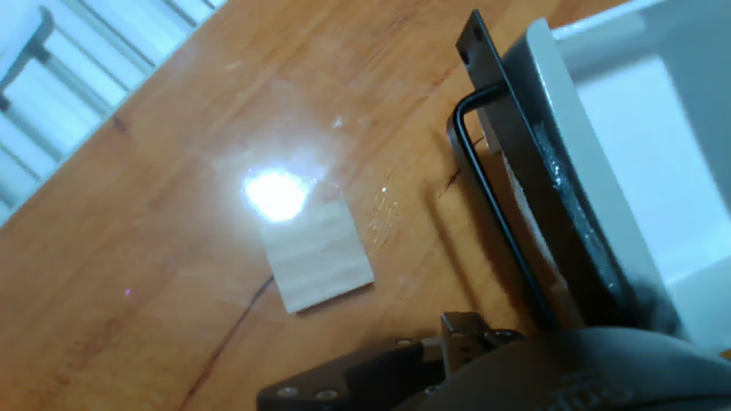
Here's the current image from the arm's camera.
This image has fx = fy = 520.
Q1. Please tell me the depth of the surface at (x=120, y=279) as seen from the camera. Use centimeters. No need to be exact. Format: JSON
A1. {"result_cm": 37}

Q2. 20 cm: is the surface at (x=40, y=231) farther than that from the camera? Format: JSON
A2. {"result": true}

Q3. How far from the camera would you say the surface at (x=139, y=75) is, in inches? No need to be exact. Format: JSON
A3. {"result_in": 15}

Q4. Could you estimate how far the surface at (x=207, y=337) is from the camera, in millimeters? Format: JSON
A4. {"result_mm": 375}

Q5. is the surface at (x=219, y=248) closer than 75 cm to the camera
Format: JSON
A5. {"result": true}

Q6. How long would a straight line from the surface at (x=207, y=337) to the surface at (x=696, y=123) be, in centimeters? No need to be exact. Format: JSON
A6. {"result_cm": 35}

